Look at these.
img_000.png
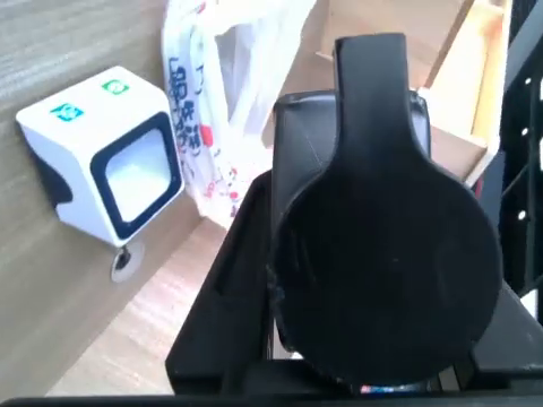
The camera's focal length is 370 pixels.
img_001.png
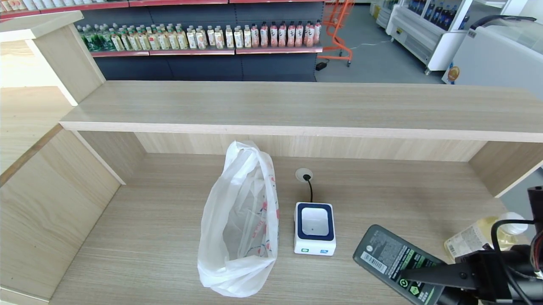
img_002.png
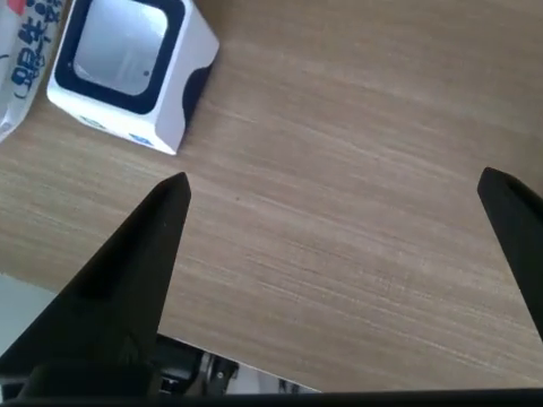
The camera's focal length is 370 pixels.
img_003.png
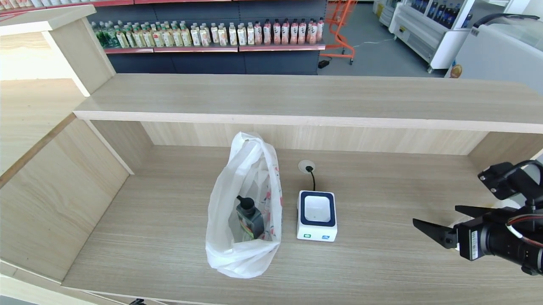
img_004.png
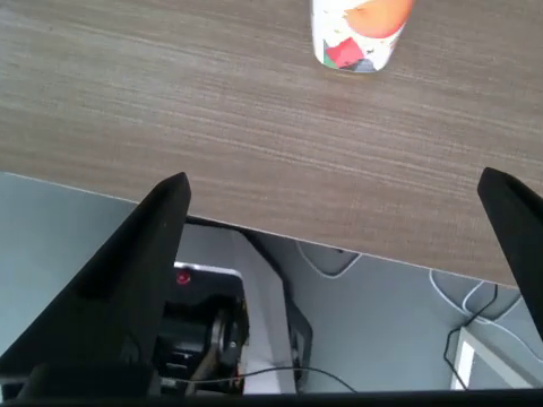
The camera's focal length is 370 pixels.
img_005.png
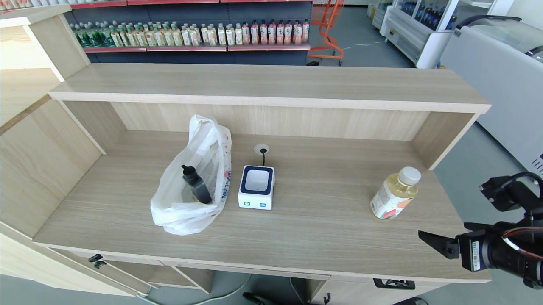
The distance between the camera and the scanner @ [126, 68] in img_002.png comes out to 29 cm.
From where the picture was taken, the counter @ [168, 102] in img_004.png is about 33 cm away.
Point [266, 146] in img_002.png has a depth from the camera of 34 cm.
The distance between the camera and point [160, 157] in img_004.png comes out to 33 cm.
